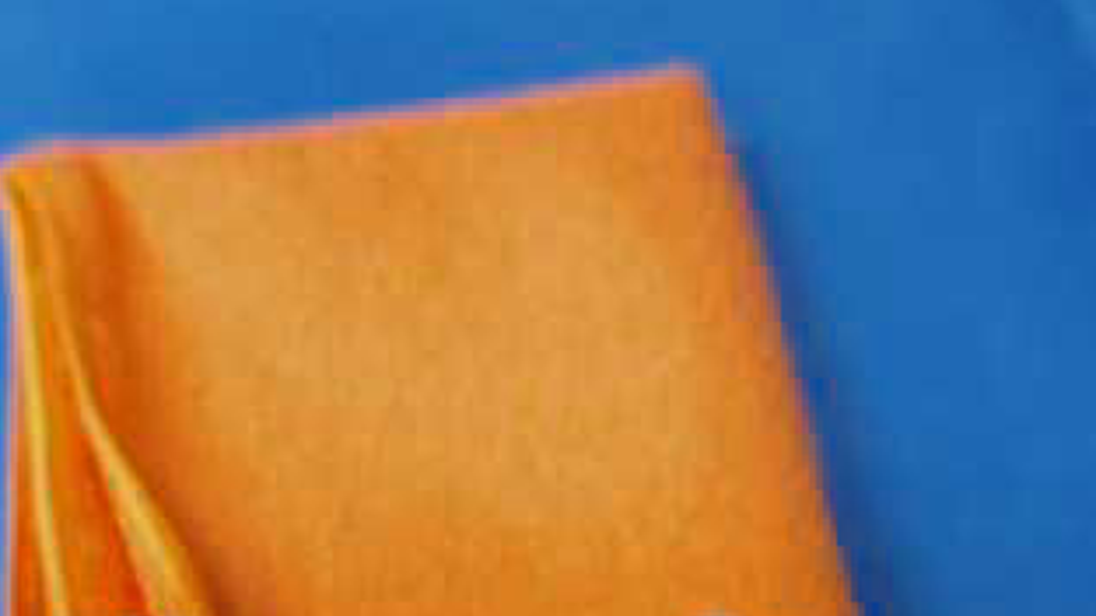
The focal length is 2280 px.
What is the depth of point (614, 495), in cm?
39.1
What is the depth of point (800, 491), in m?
0.39
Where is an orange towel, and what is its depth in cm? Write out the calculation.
Location: (414, 428)
Opposite edges: (13, 504), (806, 409)
Span in the image = sqrt((806 - 13)**2 + (504 - 409)**2) = 799 px
Physical span ~ 14.1 cm
Distance = focal length * physical span / span in the image = 2280 * 14.1 / 799 = 40.2 cm
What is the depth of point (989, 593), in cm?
38.7
